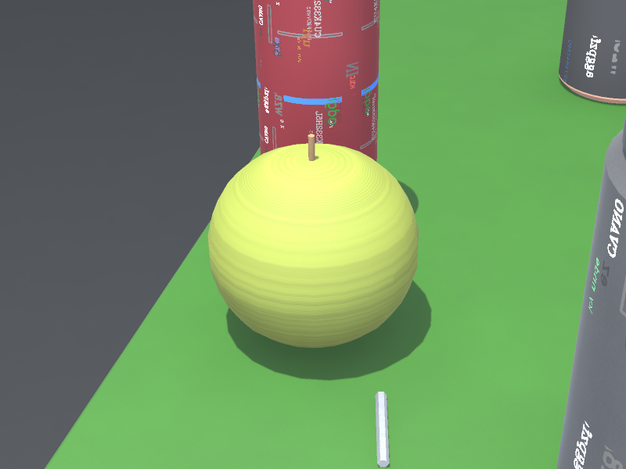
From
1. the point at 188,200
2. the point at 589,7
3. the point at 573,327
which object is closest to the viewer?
the point at 573,327

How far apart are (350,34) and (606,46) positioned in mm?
227

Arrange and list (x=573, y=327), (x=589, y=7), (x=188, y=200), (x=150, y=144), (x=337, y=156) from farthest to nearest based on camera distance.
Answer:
(x=150, y=144), (x=188, y=200), (x=589, y=7), (x=573, y=327), (x=337, y=156)

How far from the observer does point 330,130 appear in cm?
43.5

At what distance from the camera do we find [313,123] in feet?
1.42

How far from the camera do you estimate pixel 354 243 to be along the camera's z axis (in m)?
0.37

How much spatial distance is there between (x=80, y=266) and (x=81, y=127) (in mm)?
464

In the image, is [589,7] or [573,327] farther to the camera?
[589,7]

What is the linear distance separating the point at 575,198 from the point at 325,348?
0.17 metres

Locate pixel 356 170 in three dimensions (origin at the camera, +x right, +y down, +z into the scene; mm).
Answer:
(16, -24, 388)

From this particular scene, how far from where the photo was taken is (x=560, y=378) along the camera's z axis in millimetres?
401

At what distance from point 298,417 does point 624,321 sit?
0.14 m

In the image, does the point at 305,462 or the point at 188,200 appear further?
the point at 188,200

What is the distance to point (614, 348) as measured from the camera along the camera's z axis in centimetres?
28.7

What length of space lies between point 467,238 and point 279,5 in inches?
5.81

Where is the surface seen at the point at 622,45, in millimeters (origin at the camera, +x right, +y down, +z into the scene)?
(174, -106, 579)

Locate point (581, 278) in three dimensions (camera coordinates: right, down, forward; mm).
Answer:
(119, 20, 456)

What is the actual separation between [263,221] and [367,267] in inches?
1.64

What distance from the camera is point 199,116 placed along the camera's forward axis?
1955 millimetres

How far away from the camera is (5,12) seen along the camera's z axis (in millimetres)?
2431

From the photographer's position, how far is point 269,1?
412mm

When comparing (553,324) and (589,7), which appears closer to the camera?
(553,324)

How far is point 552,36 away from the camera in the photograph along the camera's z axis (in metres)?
0.69
